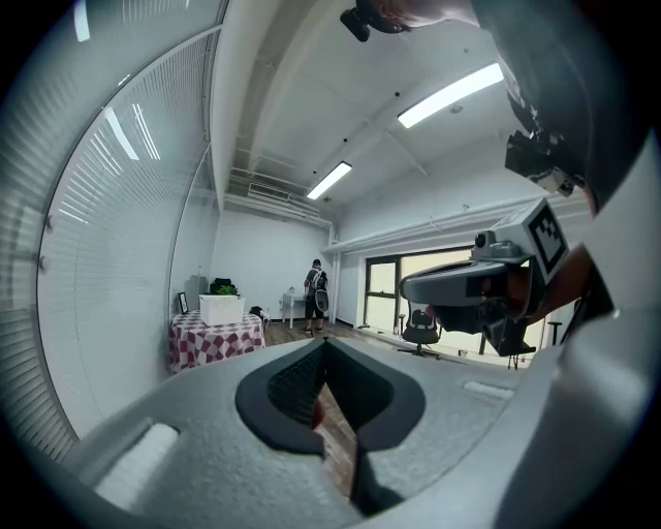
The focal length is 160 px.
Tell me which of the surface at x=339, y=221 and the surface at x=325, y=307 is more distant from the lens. surface at x=339, y=221
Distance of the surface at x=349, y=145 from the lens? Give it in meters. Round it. 2.3
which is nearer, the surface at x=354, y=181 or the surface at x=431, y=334 surface at x=431, y=334
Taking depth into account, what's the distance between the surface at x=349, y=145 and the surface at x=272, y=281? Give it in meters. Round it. 3.4
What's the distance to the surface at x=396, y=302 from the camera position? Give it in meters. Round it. 3.2
